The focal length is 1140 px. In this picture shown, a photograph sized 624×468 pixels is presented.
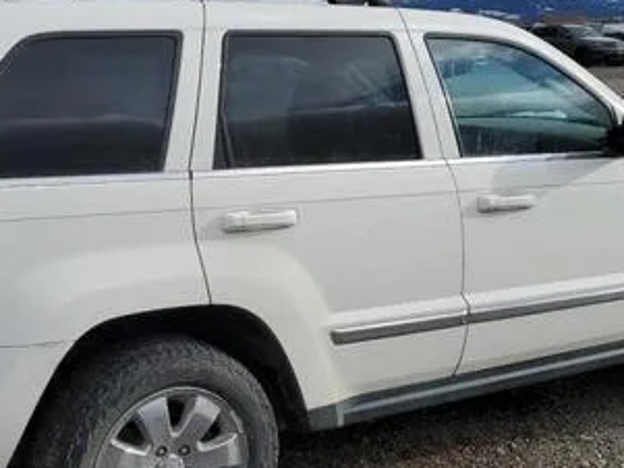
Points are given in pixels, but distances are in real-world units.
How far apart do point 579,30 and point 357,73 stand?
3769 centimetres

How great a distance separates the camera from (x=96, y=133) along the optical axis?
338cm

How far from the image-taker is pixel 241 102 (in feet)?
12.0

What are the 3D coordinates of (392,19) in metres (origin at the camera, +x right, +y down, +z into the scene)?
(0.29, -0.76, 4.09)

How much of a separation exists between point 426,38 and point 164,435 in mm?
1706

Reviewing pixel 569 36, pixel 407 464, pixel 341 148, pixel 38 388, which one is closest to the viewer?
pixel 38 388

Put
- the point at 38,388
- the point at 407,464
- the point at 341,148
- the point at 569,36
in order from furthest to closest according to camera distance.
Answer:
the point at 569,36
the point at 407,464
the point at 341,148
the point at 38,388

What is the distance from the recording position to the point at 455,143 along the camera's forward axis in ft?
13.3

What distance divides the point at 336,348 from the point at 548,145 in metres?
1.22

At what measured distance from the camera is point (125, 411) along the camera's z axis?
11.0 ft

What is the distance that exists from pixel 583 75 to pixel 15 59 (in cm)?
228

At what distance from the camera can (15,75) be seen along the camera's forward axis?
3.30m

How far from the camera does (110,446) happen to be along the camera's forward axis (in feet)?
11.0

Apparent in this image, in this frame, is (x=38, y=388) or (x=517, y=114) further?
(x=517, y=114)

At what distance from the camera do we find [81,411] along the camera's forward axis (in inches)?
129

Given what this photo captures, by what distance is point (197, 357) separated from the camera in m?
3.46

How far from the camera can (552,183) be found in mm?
4256

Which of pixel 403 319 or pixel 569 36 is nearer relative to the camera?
pixel 403 319

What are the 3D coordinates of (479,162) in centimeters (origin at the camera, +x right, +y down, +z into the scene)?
(59, -25, 408)

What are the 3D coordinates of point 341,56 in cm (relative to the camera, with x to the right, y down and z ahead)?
(10, -60, 392)

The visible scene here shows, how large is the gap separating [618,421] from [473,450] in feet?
2.43

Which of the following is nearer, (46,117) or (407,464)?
(46,117)

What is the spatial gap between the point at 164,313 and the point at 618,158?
6.54 ft
